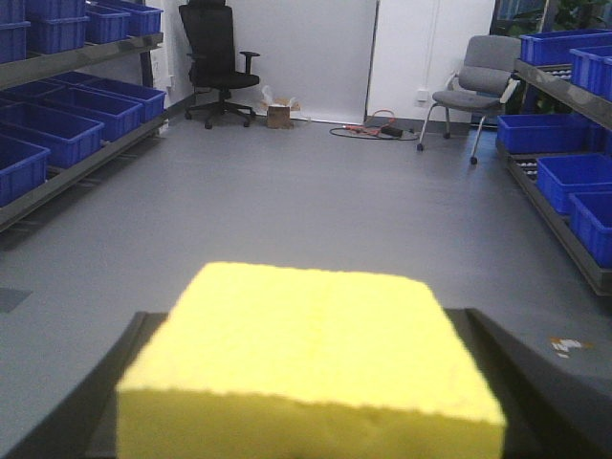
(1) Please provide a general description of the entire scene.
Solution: The photo shows an indoor room with a broad grey floor and shelves of blue bins along both sides. Two chairs stand near the far wall, with a small brown box and some cables on the floor nearby. A blurry yellow object fills much of the lower foreground.
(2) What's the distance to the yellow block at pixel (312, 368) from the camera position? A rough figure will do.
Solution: roughly 8 centimeters
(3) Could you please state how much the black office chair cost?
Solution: The price of the black office chair cannot be determined from this photo.
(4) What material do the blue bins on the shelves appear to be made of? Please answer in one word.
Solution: Plastic
